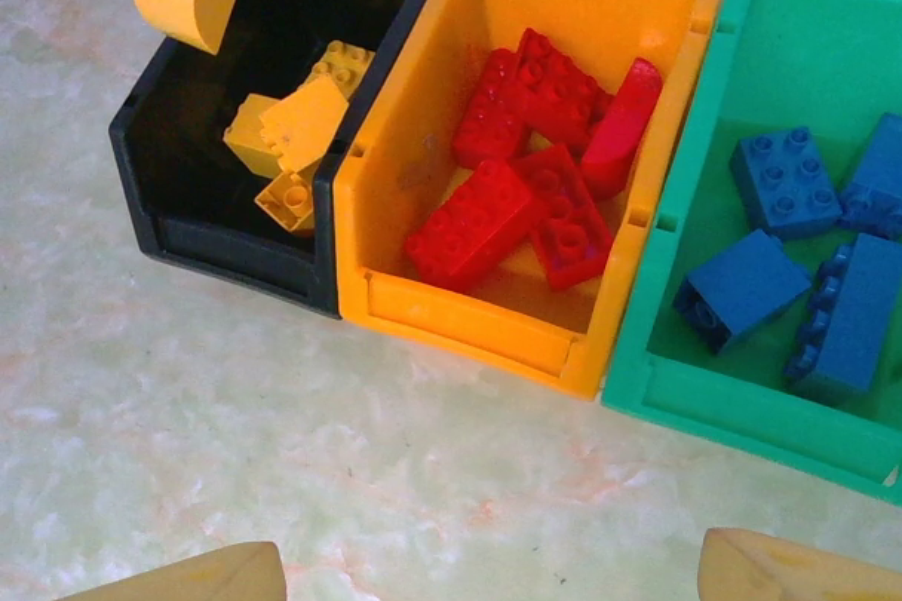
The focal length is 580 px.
- Where does the orange bin at pixel (460, 313) sit laterally compared with the fingertips?
- 10 millimetres left.
- Where does the green bin at pixel (772, 425) sit laterally compared with the fingertips?
a. 105 millimetres left
b. 105 millimetres right
- b. 105 millimetres right
- In the approach direction, what's the distance between the fingertips and the orange bin at pixel (460, 313)?
a. 153 millimetres
b. 230 millimetres
- a. 153 millimetres
- How much further along its pointing direction must the tool tip go to reach the level of the green bin at pixel (772, 425)?
a. 59 millimetres
b. 32 millimetres
c. 108 millimetres
- c. 108 millimetres
